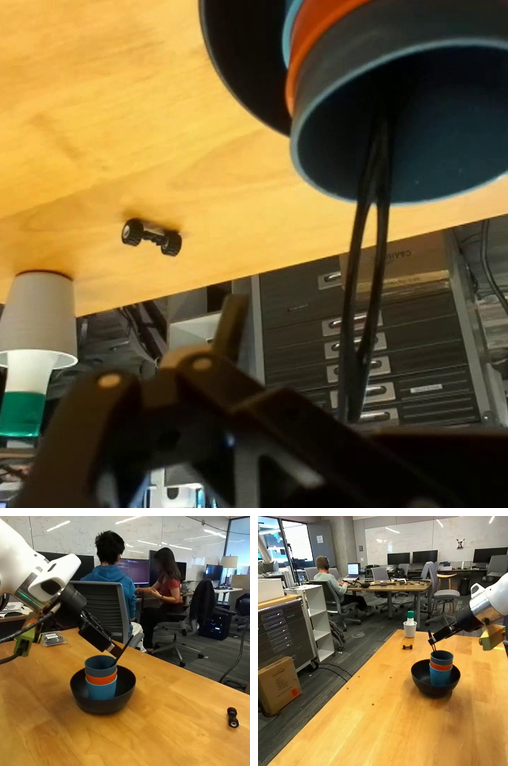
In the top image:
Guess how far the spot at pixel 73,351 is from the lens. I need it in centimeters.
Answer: About 51.4 centimeters.
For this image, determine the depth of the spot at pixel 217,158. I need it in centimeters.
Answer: About 36.7 centimeters.
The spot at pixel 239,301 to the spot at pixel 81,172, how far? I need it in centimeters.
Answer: About 26.3 centimeters.
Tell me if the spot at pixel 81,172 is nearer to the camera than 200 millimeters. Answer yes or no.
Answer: No.
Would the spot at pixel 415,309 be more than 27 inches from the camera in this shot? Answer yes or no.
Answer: Yes.
